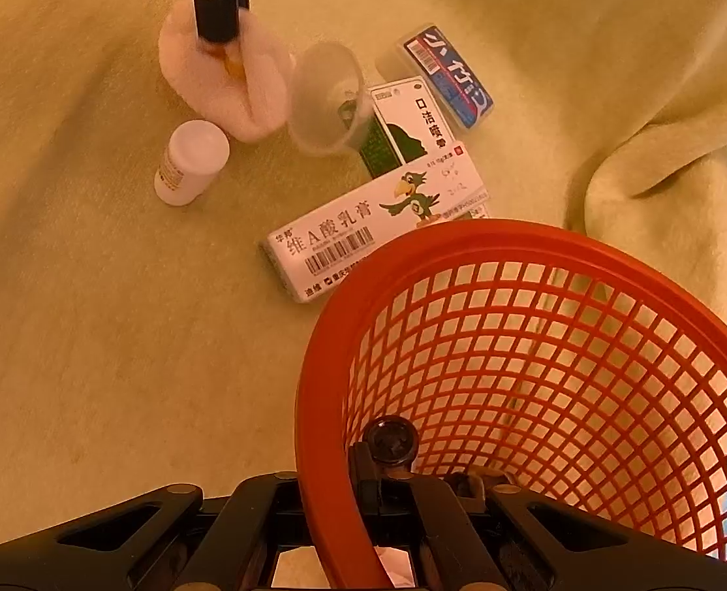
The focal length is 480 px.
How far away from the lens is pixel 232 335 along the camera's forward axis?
0.236 metres

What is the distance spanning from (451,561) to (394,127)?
266 mm

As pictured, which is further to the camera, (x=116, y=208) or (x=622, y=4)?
(x=622, y=4)

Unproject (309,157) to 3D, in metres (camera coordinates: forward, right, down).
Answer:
(0.282, -0.031, -0.083)

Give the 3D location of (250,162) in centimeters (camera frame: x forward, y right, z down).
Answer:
(26.0, -6.2, -7.5)

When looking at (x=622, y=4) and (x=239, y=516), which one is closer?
(x=239, y=516)

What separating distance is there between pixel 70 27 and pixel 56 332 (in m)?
0.176

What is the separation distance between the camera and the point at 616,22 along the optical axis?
0.353 meters

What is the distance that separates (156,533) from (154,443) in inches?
6.30

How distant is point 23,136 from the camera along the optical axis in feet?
0.620

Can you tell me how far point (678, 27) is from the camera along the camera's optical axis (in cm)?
32.2

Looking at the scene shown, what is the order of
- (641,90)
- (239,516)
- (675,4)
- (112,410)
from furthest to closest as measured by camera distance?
(641,90) > (675,4) > (112,410) > (239,516)

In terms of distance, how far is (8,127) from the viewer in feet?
0.606

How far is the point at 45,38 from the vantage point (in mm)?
199

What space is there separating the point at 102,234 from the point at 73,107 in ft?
0.245

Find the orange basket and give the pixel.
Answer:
(568, 381)

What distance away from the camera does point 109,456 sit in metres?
0.190

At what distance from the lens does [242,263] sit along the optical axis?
247 mm
